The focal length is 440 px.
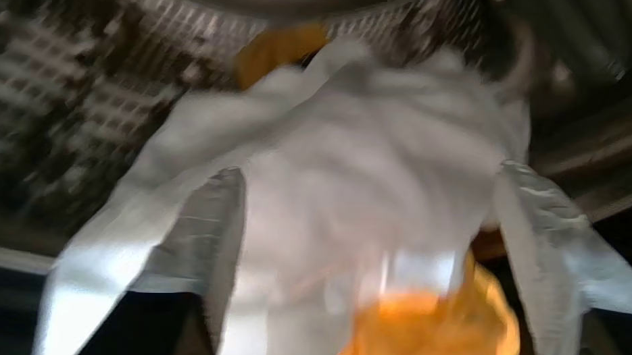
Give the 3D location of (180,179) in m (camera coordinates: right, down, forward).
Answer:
(-0.058, 0.001, 0.192)

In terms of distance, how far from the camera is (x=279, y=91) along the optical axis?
22.8 centimetres

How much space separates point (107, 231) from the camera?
189mm

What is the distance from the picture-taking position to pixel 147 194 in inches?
7.58

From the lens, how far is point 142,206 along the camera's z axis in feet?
0.618

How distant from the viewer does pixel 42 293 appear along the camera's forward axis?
207 millimetres

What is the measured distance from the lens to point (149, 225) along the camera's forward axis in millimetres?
183

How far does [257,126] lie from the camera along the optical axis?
0.719ft

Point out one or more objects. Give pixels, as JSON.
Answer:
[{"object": "white garment", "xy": [367, 171]}, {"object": "yellow-orange garment", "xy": [428, 353]}]

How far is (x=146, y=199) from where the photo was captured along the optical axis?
0.190 metres
